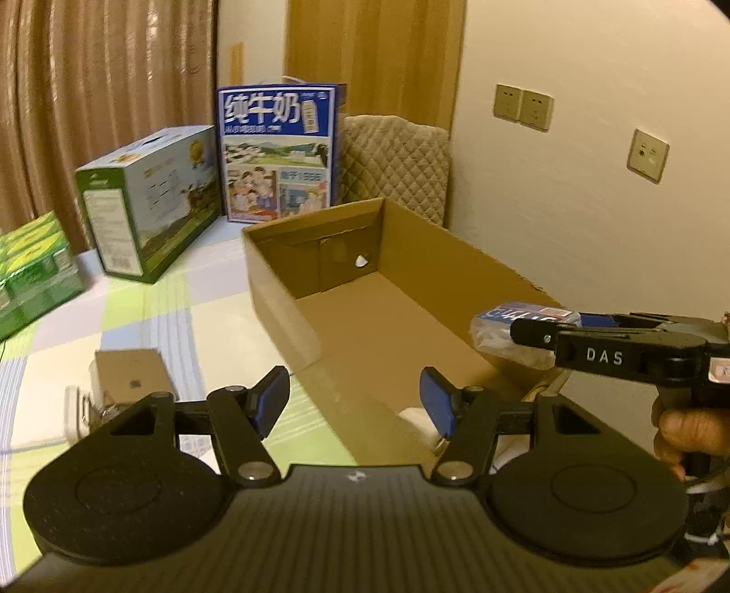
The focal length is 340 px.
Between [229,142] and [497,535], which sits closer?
[497,535]

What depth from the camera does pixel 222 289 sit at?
19.32 inches

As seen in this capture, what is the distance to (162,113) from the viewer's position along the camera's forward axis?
1071mm

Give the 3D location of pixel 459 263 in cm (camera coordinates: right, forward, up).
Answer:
(12.2, 39.3, 3.2)

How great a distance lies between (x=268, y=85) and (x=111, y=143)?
100.8cm

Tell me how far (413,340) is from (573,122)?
61.9cm

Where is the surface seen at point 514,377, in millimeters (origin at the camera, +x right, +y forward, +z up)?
(188, 367, -103)

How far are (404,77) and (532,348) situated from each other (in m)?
0.761

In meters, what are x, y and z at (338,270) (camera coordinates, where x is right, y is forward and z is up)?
(-0.026, 0.493, 0.030)

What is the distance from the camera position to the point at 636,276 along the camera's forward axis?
55.5 centimetres

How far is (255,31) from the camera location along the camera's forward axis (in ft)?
2.161

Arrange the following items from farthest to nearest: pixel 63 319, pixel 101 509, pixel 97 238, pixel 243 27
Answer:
pixel 243 27
pixel 97 238
pixel 63 319
pixel 101 509

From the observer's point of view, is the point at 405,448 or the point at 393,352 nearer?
the point at 405,448

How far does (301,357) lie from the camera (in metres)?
0.310

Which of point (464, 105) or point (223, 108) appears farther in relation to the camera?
point (464, 105)

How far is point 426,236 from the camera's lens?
428mm

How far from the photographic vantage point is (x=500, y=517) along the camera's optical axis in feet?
0.150

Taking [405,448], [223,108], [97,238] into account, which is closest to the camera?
[405,448]

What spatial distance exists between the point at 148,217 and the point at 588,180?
33.74 inches

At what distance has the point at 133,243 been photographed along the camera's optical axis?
43.8 centimetres

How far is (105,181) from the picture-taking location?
14.89 inches

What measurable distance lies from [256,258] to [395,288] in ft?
0.786

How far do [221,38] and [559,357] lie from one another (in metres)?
1.424
